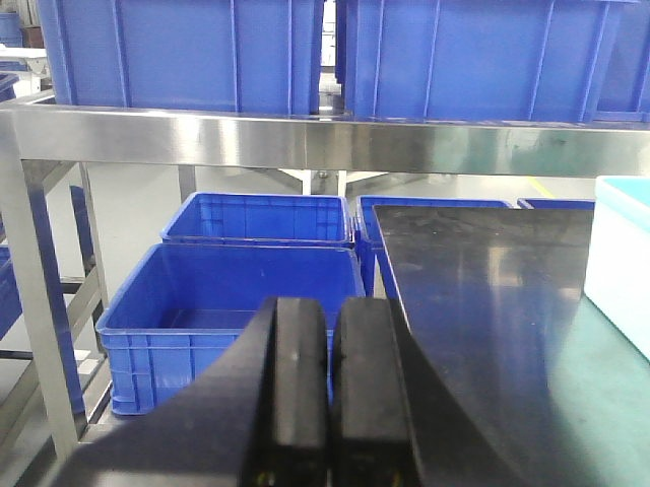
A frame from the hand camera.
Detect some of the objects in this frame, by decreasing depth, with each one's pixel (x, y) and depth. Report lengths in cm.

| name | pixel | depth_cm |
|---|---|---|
| blue plastic crate | [284, 220] | 130.9 |
| blue plastic crate | [182, 306] | 108.4 |
| blue plastic crate | [626, 91] | 69.5 |
| blue plastic crate | [534, 60] | 63.0 |
| blue plastic crate | [251, 56] | 60.7 |
| stainless steel table | [40, 137] | 59.4 |
| white plastic bin | [619, 261] | 37.6 |
| stainless steel table | [551, 393] | 32.3 |

